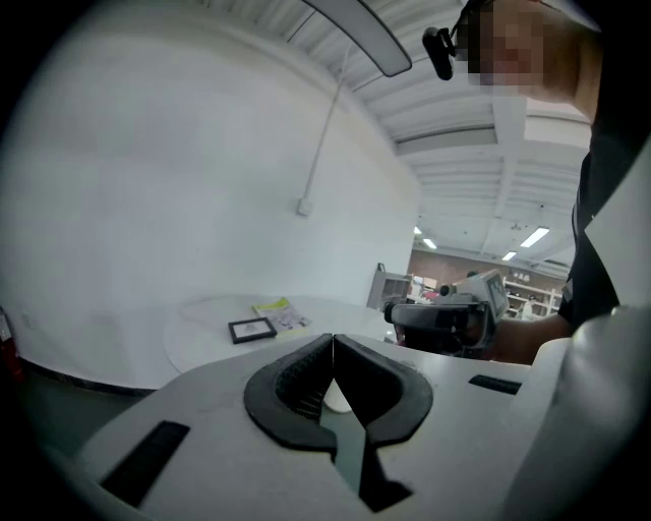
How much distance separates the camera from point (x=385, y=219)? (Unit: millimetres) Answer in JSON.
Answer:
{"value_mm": 1605}
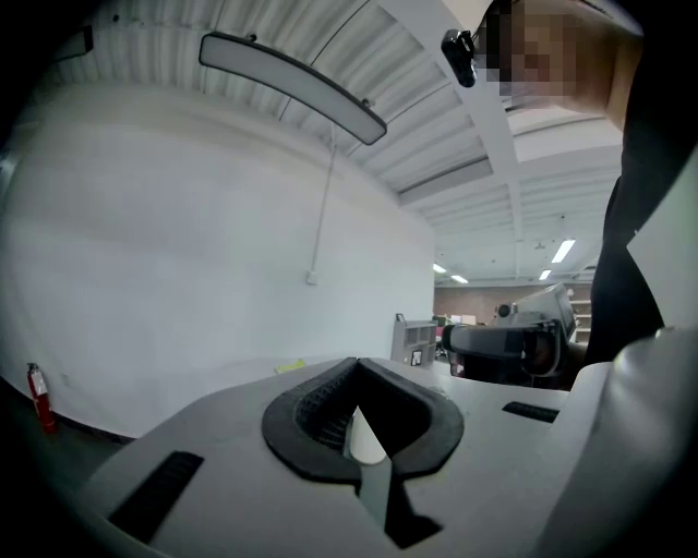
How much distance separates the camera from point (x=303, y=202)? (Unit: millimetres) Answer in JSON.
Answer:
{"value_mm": 1159}
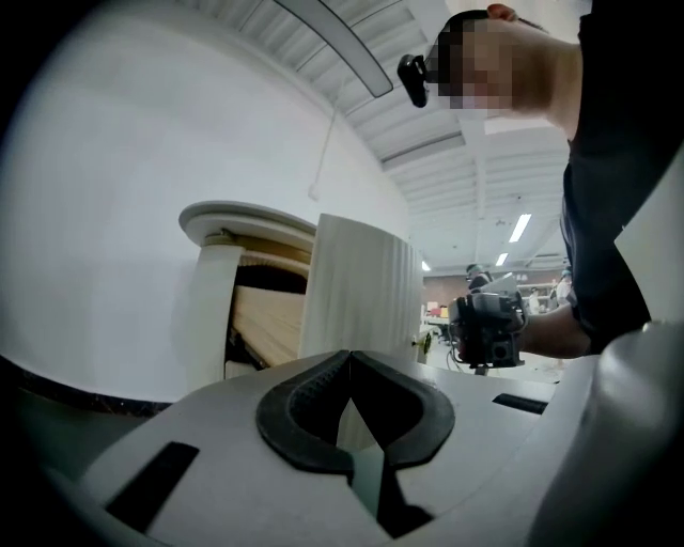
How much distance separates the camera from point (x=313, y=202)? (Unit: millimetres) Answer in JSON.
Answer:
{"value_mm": 1058}
